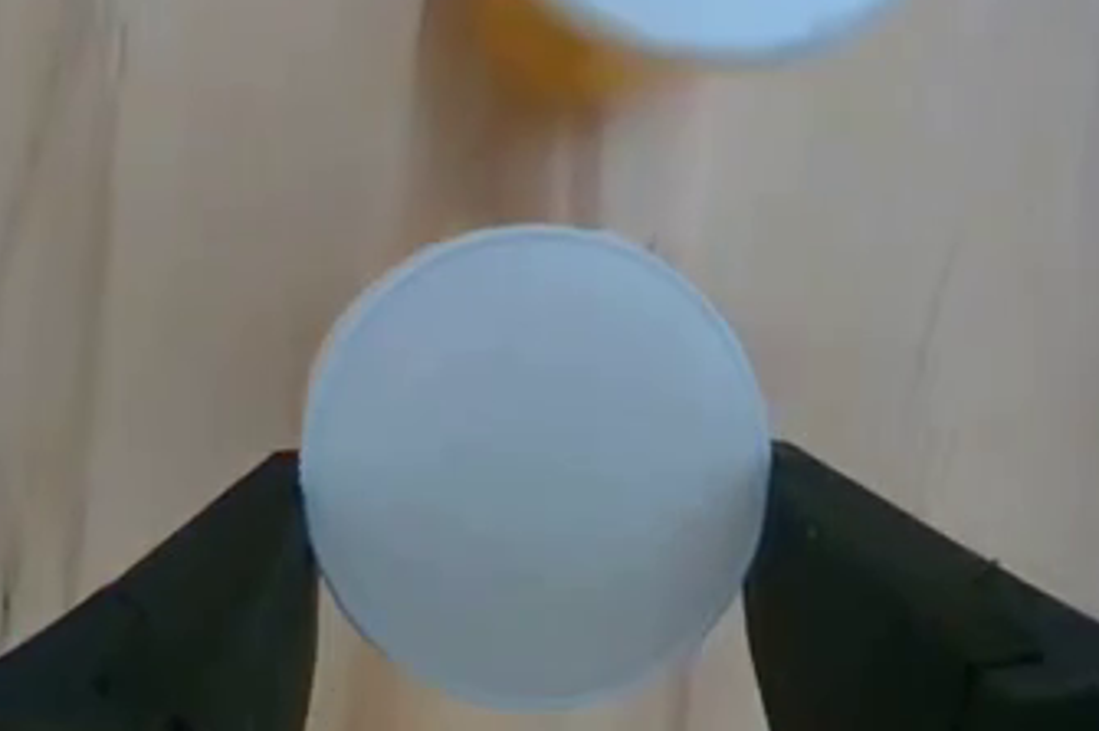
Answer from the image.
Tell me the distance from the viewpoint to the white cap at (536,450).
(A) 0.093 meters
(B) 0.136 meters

A

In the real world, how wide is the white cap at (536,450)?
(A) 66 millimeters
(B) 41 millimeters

B

